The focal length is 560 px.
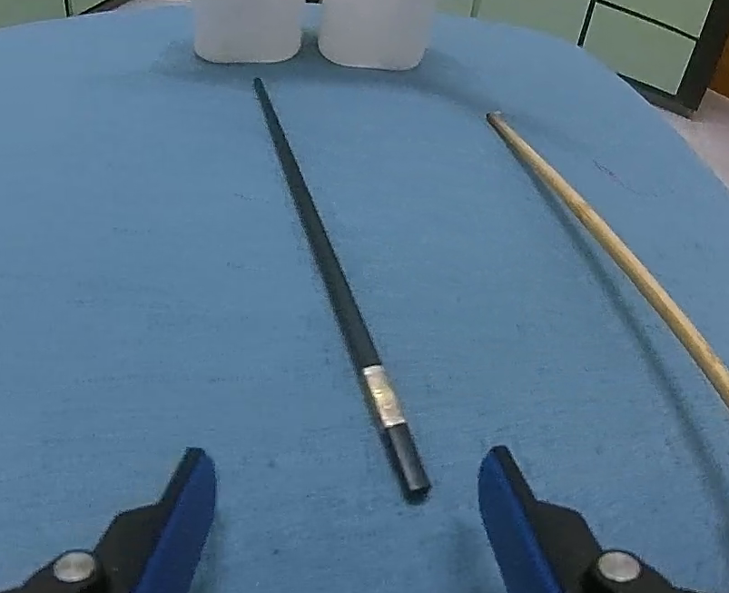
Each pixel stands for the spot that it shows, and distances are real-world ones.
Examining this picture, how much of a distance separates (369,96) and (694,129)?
1.80 meters

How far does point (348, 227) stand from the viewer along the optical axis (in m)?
0.21

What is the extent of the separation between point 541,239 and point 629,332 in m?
0.05

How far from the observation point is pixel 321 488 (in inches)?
5.47

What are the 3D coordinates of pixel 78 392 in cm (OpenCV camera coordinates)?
(-8.4, 2.8, 14.8)

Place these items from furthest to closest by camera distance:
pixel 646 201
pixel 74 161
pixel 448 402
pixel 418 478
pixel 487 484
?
pixel 646 201 → pixel 74 161 → pixel 448 402 → pixel 418 478 → pixel 487 484

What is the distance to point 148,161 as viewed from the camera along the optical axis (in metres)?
0.23

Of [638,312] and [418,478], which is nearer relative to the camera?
[418,478]

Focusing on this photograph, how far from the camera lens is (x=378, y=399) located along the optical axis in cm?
15.4

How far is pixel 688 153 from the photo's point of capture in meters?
0.31

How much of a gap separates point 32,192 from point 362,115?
164 mm

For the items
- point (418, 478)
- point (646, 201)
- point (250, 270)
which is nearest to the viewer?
point (418, 478)

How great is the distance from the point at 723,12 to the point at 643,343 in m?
1.82

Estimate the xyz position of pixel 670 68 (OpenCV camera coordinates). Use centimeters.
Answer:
(102.0, -77.0, 155.3)

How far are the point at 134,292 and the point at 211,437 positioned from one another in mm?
63

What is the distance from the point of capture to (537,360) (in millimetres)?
177

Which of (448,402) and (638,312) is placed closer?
(448,402)

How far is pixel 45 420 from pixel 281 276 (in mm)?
91

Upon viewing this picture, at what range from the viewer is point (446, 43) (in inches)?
14.51

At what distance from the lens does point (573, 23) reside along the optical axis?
1.57 m

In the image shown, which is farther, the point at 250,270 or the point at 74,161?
the point at 74,161

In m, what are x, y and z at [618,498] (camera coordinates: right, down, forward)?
(0.075, 0.058, 0.144)

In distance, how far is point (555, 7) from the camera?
1.55 m
